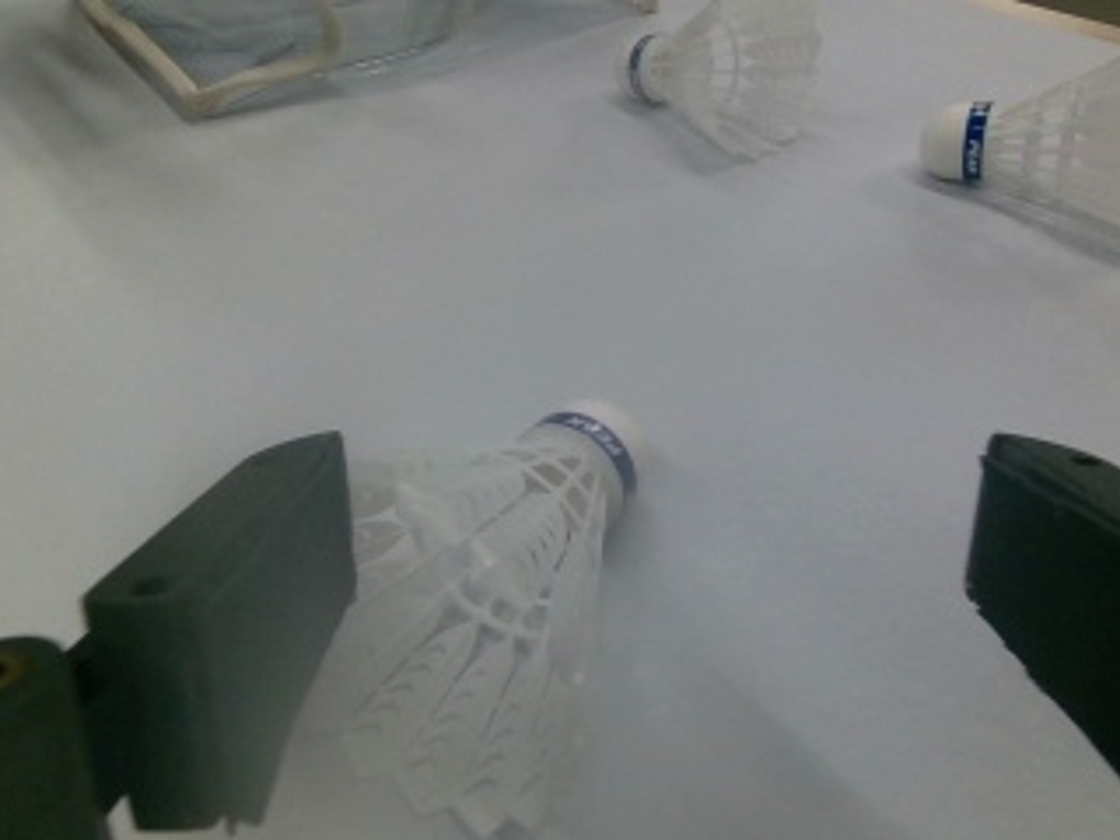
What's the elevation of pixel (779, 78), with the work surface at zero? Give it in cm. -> Roughly 1.9 cm
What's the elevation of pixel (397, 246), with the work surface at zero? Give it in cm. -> Roughly 0.0 cm
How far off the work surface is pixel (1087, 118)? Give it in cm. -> Roughly 3.5 cm
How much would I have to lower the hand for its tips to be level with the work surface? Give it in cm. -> Roughly 4.8 cm
